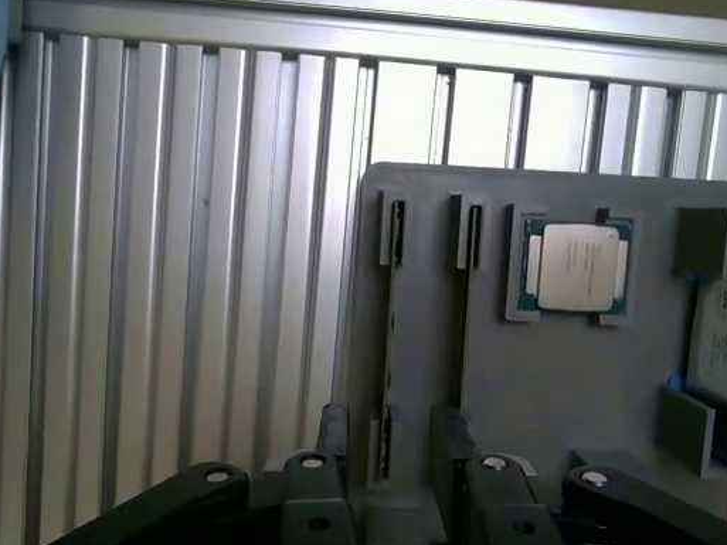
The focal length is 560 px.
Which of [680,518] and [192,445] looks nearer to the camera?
[680,518]

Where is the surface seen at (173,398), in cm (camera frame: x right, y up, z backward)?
(-9.9, -6.6, -28.8)

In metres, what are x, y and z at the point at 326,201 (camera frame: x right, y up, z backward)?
(-0.019, 0.036, -0.284)

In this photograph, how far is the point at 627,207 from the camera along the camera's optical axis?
285mm

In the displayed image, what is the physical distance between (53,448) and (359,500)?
16.3cm

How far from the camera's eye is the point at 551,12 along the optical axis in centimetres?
28.0

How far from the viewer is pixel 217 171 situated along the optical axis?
280 mm

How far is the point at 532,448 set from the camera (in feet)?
0.97

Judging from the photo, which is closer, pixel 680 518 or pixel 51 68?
pixel 680 518

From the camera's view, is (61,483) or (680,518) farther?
(61,483)

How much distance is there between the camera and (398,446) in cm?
29.0

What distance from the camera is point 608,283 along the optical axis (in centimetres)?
27.5

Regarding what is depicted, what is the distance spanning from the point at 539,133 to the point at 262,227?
14.9cm

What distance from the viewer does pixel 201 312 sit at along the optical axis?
28.6 cm

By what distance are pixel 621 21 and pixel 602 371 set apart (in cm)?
17.9

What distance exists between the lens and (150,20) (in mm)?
271

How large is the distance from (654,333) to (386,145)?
0.17 metres

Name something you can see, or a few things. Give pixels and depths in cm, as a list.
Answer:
- grey fixture [560,384]: 29.2 cm
- processor chip [577,266]: 27.3 cm
- ribbed aluminium table [177,269]: 28.3 cm
- ram [387,354]: 28.1 cm
